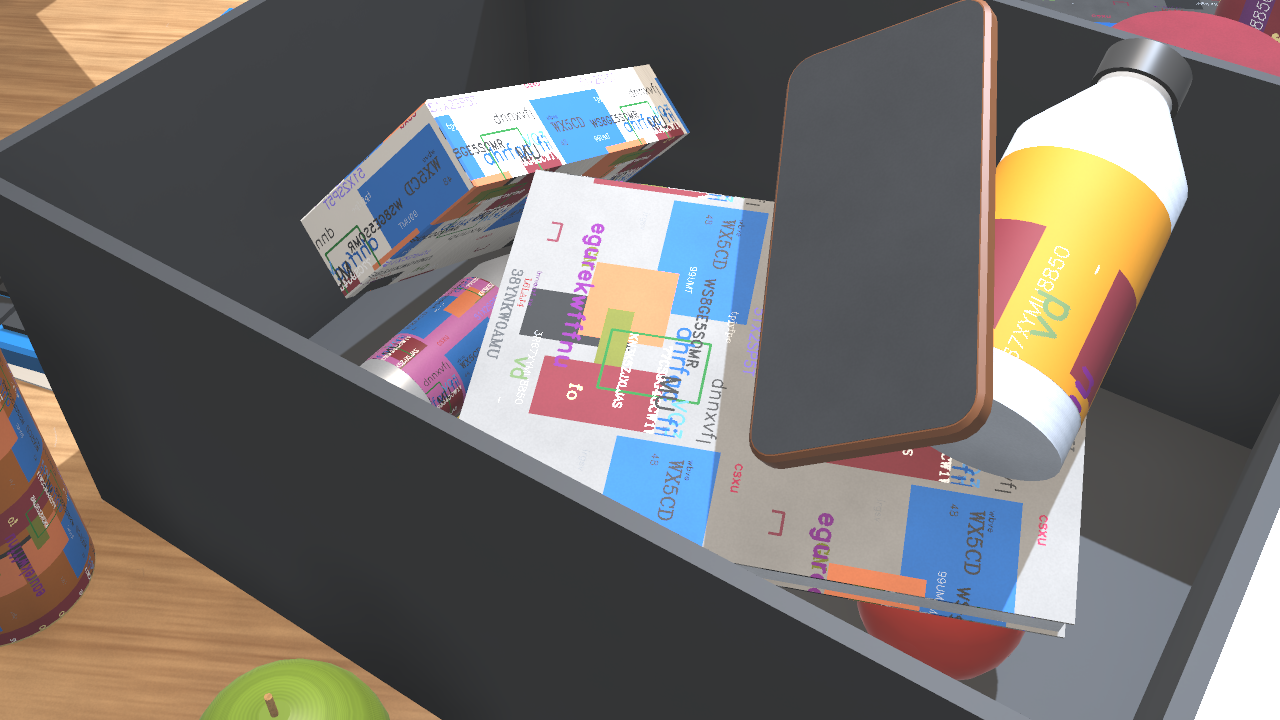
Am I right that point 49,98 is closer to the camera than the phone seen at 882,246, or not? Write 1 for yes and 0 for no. 0
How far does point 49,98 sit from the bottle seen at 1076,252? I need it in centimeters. The distance is about 62.1 centimetres.
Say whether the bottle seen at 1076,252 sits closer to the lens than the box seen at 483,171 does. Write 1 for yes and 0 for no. 1
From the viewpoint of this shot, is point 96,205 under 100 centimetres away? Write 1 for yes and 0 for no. 1
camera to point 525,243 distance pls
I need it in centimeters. Approximately 47.8 centimetres.
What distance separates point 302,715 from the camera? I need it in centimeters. Its depth is about 40.3 centimetres.
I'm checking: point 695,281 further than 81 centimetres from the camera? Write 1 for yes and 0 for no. 0
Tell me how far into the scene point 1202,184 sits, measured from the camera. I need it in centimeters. It's roughly 49.9 centimetres from the lens.
